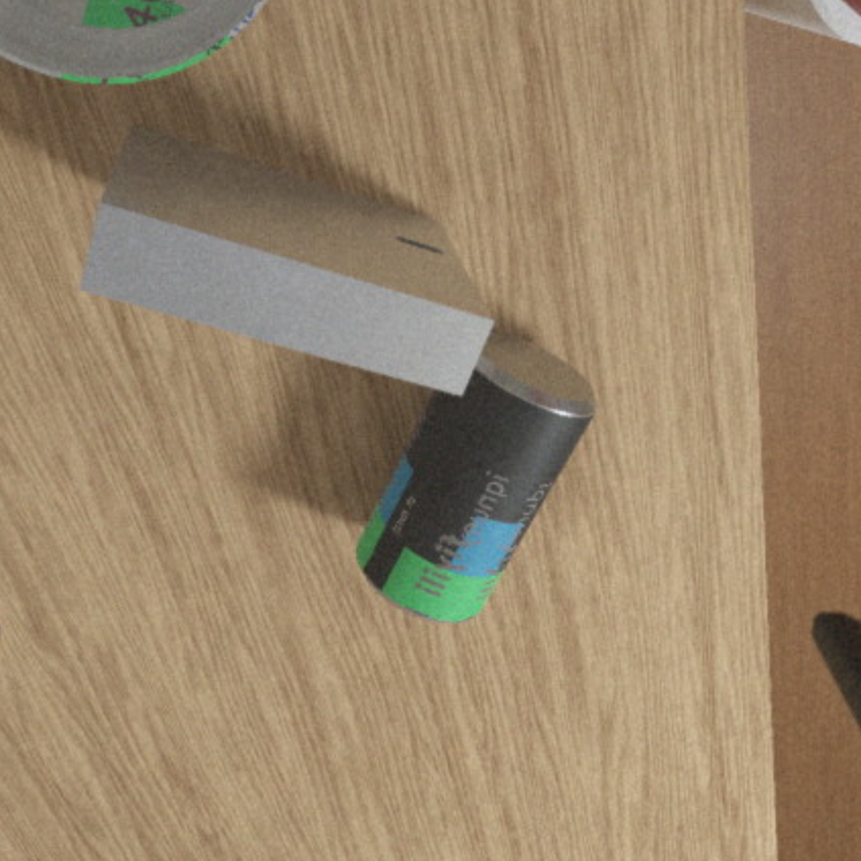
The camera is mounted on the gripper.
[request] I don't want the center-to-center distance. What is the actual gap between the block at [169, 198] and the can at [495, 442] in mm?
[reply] 22 mm
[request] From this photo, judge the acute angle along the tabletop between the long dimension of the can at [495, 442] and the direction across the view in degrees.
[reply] 65 degrees
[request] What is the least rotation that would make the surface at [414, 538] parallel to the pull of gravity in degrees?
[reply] 48 degrees
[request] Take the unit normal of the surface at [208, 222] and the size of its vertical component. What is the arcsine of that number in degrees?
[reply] 0 degrees
